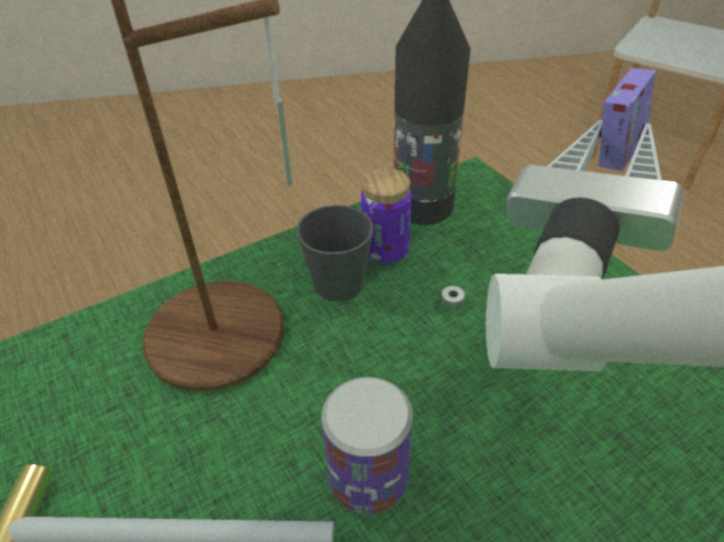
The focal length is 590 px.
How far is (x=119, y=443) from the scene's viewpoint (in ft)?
1.936

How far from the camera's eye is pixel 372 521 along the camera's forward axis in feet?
1.732

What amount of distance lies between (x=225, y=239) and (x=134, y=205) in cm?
43.1

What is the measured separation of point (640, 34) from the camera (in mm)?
2231

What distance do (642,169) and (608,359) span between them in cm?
25.5

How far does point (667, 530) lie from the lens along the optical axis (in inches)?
20.28

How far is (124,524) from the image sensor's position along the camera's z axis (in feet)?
1.662

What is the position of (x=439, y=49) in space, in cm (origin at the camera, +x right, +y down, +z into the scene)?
(8.6, -24.7, 65.7)

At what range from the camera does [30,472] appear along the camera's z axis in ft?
1.777

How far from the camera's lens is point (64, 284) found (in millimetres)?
1971

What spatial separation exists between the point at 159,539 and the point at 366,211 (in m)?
0.406

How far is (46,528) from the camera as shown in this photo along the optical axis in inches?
19.91

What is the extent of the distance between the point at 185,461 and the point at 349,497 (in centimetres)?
17.0

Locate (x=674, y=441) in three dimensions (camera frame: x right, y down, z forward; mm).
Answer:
(306, 167, 576)

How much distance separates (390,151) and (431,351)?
1943 mm

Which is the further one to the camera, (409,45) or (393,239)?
(393,239)

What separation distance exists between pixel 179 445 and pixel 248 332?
0.141 m

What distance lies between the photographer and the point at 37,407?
2.042 ft

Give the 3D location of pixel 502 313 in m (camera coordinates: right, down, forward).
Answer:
(0.100, 0.030, 0.423)
